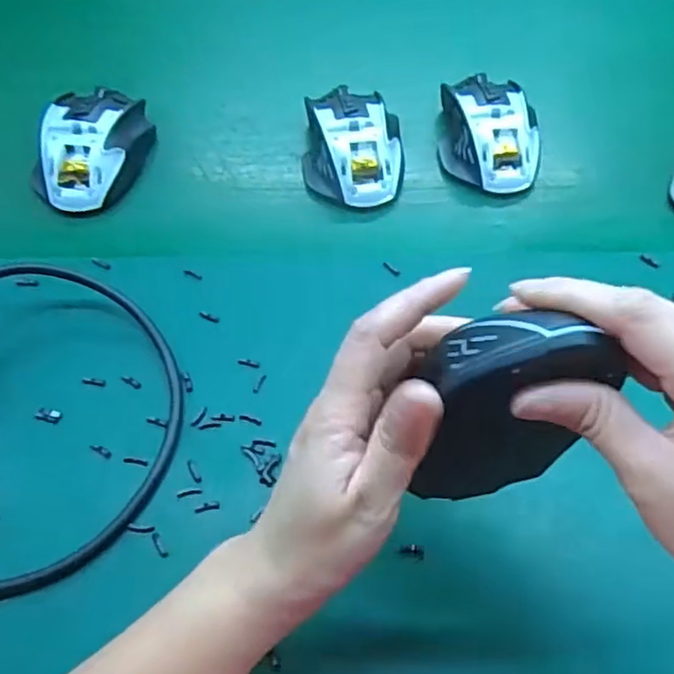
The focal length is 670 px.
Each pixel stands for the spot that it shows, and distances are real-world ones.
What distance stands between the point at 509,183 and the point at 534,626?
30.5cm

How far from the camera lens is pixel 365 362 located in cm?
25.2

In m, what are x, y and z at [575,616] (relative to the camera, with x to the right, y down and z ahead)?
(0.123, 0.144, 0.341)

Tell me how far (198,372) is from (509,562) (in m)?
0.208

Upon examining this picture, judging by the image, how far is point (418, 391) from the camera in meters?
0.227

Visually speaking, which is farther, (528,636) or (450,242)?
(450,242)

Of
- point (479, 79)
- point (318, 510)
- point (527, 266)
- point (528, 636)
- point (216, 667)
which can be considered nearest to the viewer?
point (318, 510)

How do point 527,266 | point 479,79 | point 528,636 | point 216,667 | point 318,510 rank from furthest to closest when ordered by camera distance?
1. point 479,79
2. point 527,266
3. point 528,636
4. point 216,667
5. point 318,510

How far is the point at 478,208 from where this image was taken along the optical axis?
497 mm

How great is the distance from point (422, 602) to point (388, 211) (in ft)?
0.894

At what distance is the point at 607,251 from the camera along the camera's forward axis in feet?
1.530

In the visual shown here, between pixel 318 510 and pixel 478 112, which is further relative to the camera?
pixel 478 112

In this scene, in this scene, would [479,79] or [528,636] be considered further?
[479,79]

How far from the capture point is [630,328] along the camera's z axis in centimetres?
21.9

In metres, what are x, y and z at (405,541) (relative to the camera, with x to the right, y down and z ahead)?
(0.036, 0.107, 0.349)

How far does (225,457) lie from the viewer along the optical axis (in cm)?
37.8

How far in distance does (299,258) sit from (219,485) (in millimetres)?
169

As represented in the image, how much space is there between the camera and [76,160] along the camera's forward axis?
0.485 meters

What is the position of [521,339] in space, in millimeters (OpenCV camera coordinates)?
(63, 1, 228)

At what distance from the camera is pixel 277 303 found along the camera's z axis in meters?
0.438

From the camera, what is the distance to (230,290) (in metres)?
0.443

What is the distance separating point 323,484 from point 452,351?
6.9cm

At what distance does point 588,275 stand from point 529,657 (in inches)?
9.77
